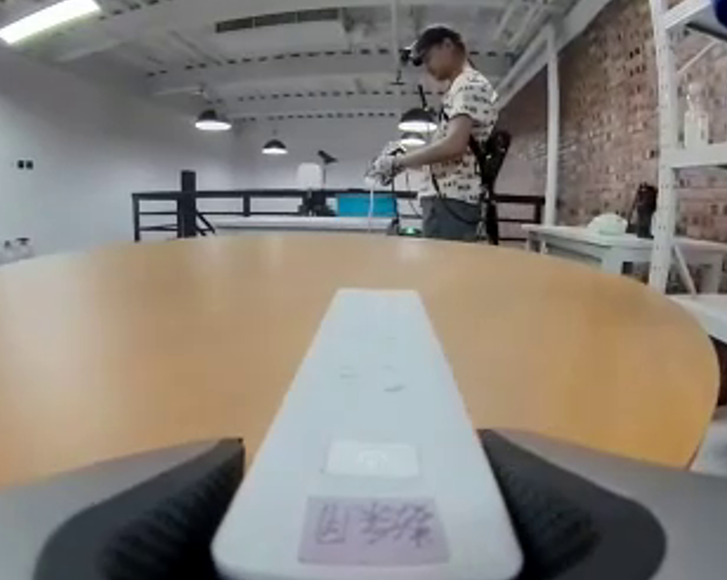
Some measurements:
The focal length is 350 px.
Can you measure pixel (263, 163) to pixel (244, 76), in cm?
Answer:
103
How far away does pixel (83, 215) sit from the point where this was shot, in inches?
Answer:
118
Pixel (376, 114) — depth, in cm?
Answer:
393
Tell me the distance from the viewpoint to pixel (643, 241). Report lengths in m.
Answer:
1.02
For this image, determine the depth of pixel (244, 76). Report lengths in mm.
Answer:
3389
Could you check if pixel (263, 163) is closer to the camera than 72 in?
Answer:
no
